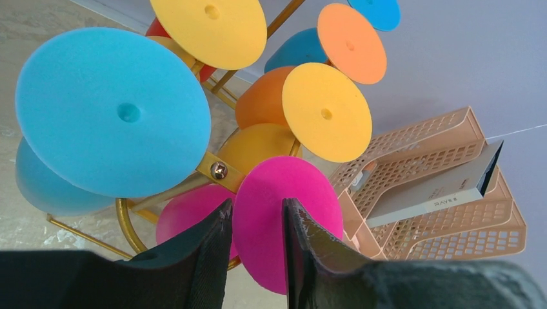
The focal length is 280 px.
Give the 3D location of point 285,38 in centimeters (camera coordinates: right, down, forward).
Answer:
(1.4, -21.7, 50.6)

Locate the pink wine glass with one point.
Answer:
[284, 187]

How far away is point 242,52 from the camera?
0.526 feet

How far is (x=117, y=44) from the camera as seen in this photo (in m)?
0.115

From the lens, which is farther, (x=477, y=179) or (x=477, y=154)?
(x=477, y=154)

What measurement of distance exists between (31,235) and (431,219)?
0.797 meters

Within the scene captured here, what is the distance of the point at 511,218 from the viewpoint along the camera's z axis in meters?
0.634

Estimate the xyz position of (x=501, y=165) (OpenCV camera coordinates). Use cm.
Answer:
(63.9, 2.4, 78.1)

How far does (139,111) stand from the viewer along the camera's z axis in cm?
11.8

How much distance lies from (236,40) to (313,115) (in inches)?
2.61

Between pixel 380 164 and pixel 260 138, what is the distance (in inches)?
23.42

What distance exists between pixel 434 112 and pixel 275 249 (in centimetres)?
69.8

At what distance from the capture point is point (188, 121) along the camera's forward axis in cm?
13.0

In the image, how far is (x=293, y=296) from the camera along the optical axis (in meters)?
0.111

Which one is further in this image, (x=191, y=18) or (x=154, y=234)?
(x=154, y=234)

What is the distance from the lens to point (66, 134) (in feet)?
0.326

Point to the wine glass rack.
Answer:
[218, 170]

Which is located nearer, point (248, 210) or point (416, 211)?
point (248, 210)

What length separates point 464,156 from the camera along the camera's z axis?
572mm
